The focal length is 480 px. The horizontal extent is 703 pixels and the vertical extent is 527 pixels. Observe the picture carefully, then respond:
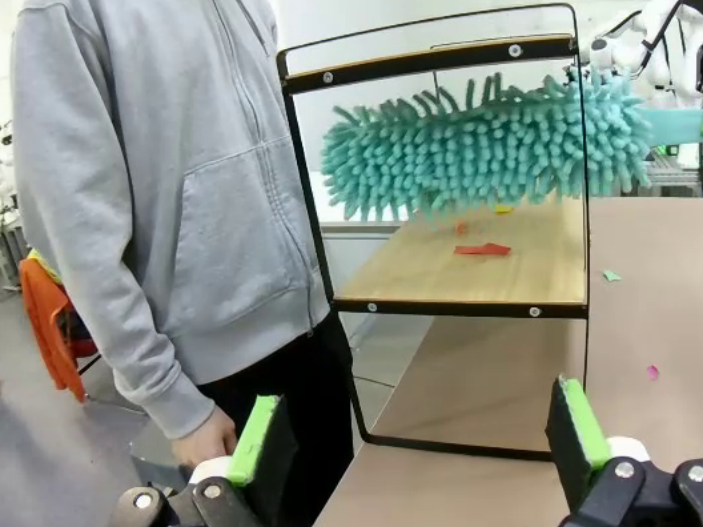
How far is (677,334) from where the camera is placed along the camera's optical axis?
19.22 inches

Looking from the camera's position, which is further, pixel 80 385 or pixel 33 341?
pixel 33 341

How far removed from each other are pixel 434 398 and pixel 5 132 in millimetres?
4881

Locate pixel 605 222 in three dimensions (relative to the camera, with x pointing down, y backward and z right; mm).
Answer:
(-78, -842, 489)

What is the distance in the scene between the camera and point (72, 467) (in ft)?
5.256

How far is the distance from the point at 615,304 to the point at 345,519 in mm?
449

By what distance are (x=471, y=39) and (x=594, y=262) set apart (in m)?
0.540

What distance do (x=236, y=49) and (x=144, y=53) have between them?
146 mm

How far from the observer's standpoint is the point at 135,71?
0.456 metres

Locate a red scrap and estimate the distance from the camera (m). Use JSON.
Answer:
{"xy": [483, 249], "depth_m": 0.426}

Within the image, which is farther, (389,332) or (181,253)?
(181,253)

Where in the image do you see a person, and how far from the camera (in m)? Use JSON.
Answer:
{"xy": [156, 168], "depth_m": 0.497}

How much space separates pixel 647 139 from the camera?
327mm

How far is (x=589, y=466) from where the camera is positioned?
0.093 metres

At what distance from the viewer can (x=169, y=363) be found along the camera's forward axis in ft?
1.610

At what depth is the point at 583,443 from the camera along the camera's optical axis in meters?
0.098

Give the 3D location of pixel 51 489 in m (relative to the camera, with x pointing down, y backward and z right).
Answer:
(0.879, -1.486, -1.187)

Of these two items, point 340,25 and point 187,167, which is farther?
point 340,25

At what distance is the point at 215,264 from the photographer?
56.2cm
